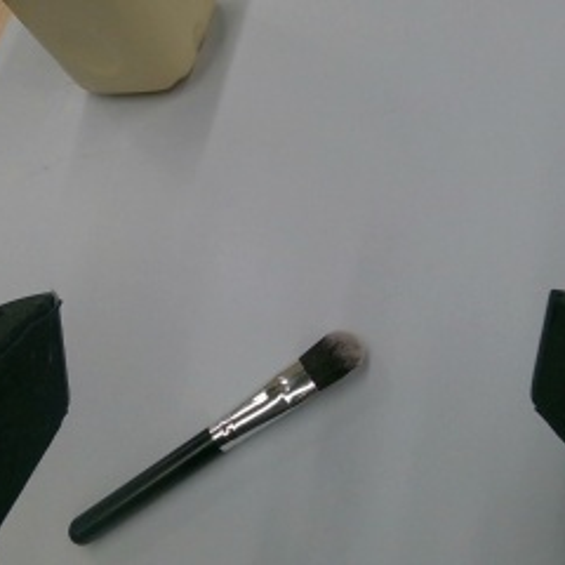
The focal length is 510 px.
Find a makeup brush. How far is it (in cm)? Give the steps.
Pixel: (335, 356)
Edges: (69, 533), (357, 341)
Span in the image = √((357 - 69)² + (533 - 341)²) = 346 px
Real span ≈ 14.2 cm
Distance from the camera = focal length · real span / span in the image = 510 · 14.2 / 346 = 20.9 cm
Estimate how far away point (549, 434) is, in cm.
17.2
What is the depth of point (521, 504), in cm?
16.7
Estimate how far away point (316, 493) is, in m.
0.191
